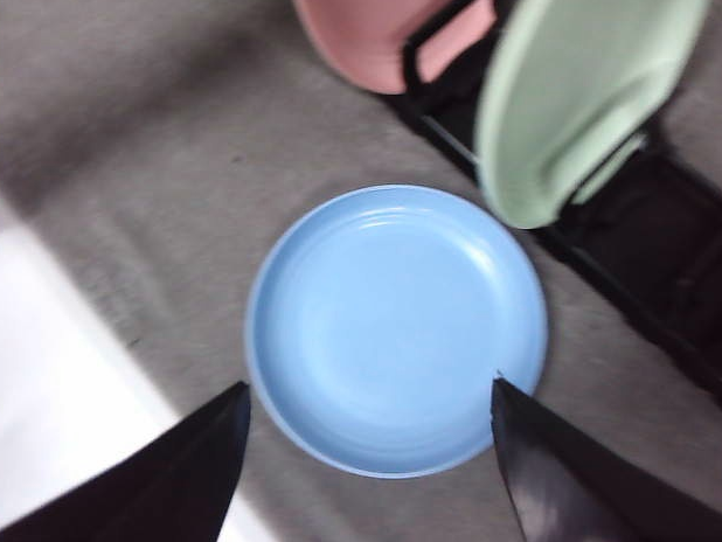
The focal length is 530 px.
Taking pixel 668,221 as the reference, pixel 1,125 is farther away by 6 cm.
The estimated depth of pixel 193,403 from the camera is 37 cm.
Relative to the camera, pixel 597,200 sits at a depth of 36 cm.
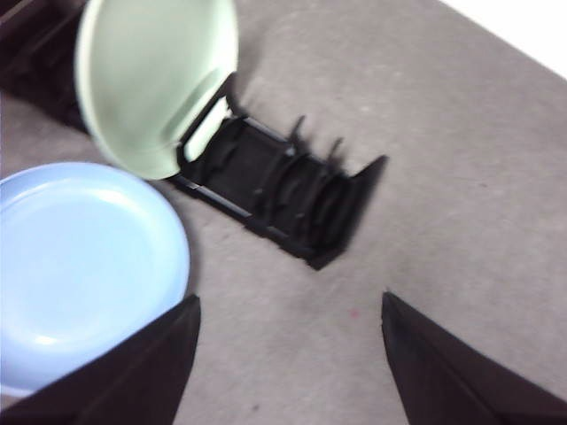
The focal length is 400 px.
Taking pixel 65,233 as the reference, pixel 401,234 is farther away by 10 cm.
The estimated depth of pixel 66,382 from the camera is 8 cm.
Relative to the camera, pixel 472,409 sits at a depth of 7 cm.
